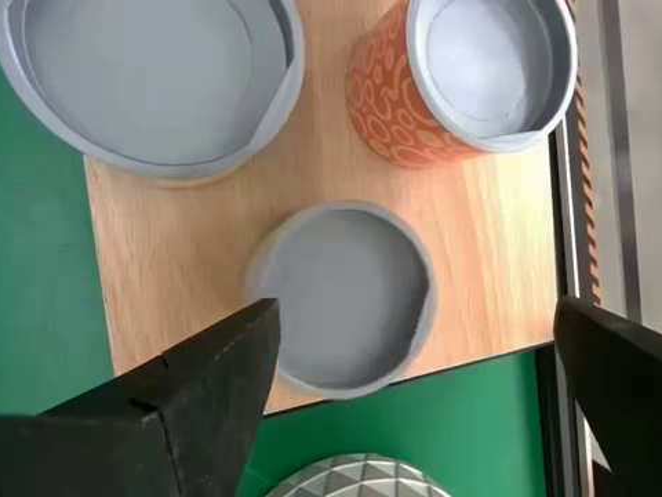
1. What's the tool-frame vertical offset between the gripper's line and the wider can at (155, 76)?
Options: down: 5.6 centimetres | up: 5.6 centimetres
up: 5.6 centimetres
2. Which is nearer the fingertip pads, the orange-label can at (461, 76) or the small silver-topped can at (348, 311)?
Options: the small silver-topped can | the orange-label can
the small silver-topped can
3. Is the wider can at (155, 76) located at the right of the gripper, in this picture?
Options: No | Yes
No
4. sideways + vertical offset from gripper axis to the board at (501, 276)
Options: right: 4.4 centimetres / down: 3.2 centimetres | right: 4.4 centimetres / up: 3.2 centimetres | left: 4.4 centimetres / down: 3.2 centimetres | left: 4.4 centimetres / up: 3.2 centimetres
right: 4.4 centimetres / down: 3.2 centimetres
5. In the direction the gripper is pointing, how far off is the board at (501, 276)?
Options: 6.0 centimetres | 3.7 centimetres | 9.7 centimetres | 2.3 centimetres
9.7 centimetres
